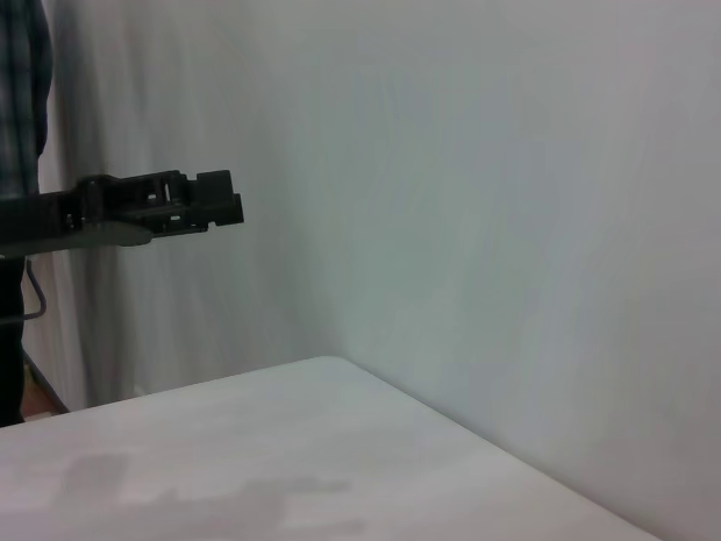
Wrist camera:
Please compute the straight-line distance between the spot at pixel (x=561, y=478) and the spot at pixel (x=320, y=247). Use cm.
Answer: 39.9 centimetres
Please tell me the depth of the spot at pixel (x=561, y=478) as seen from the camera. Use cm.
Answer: 58.3 centimetres
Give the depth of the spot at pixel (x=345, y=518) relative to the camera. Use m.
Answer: 0.538 metres
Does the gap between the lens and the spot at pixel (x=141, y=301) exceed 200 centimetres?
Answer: No
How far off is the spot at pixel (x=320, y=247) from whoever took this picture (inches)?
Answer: 33.6 inches
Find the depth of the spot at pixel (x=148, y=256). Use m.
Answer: 1.361 metres
